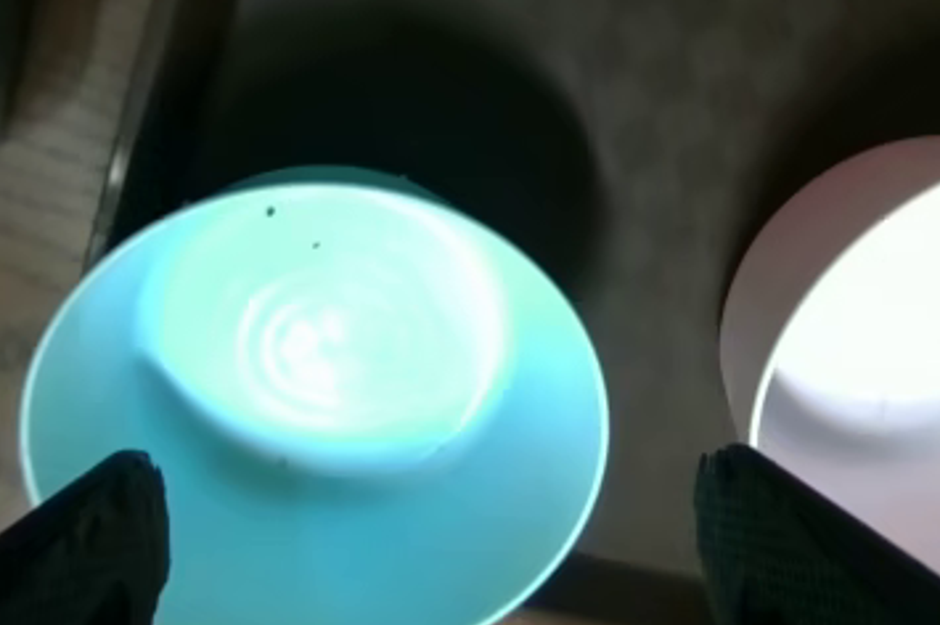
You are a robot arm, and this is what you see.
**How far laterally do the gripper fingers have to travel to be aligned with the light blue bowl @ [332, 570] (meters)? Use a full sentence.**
Compared with the fingertips, the light blue bowl @ [332, 570] sits off to the side by 0.02 m to the left.

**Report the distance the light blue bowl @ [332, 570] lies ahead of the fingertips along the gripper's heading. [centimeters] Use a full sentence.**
The along-axis distance from the fingertips to the light blue bowl @ [332, 570] works out to 8 cm.

